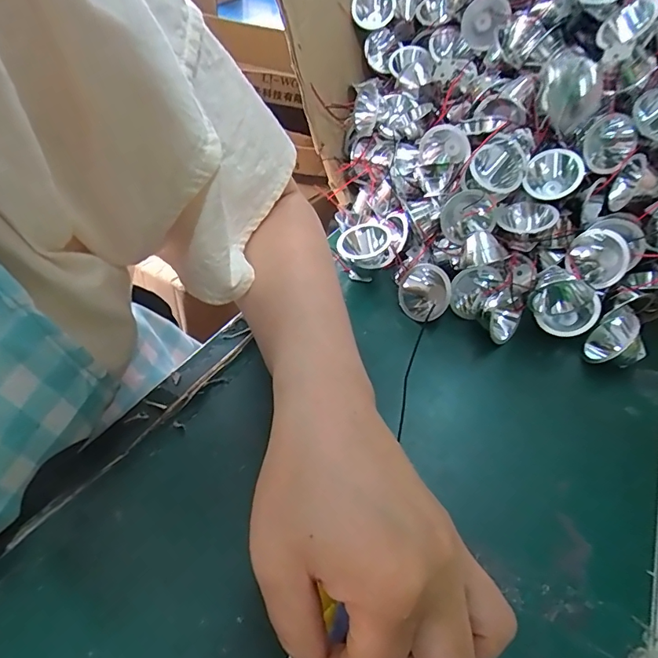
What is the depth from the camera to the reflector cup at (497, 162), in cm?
36.2
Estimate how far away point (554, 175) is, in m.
0.357
